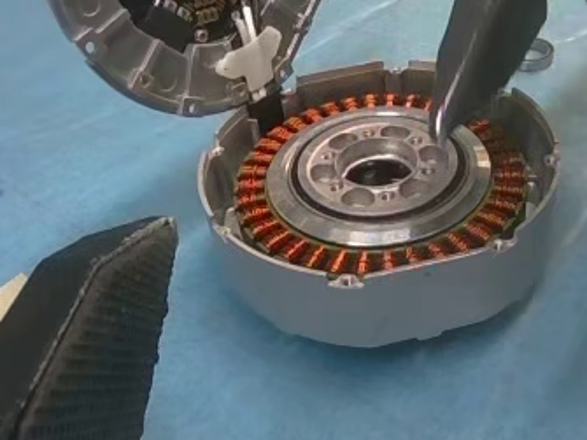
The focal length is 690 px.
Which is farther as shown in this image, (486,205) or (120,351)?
(486,205)

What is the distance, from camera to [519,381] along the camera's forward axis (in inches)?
6.32

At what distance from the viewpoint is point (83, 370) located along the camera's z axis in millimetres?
73

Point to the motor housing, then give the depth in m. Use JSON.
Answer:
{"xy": [381, 191], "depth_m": 0.172}

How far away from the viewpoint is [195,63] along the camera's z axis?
0.614 feet

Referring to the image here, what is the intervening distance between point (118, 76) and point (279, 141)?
49mm

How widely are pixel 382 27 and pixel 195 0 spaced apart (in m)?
0.143

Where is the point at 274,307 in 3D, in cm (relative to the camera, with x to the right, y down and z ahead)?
(-0.4, 2.0, 16.1)

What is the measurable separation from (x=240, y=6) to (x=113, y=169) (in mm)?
85

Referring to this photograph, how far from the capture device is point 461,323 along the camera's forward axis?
0.158 meters

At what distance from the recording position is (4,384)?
65 millimetres

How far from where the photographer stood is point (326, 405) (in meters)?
0.163

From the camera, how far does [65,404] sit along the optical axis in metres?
0.069

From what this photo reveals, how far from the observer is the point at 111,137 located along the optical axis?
267mm

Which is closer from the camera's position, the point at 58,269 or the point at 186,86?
the point at 58,269

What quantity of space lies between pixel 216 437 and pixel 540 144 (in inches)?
4.27

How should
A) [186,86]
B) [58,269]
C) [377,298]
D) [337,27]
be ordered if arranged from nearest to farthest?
1. [58,269]
2. [377,298]
3. [186,86]
4. [337,27]

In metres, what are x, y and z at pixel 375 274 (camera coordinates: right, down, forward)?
(0.017, 0.011, 0.145)
